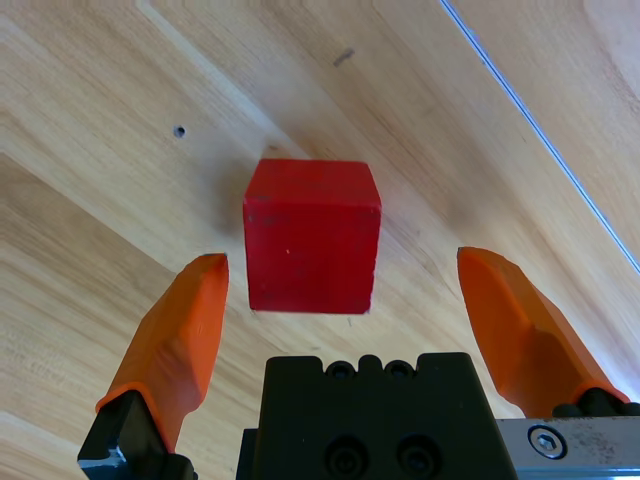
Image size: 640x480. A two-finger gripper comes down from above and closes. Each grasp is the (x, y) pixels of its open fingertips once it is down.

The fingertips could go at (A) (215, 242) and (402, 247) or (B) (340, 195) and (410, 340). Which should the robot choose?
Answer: A

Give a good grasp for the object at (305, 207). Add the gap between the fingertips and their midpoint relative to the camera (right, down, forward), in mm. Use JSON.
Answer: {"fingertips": [[226, 219], [396, 221]], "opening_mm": 63, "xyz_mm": [-3, -8, 145]}

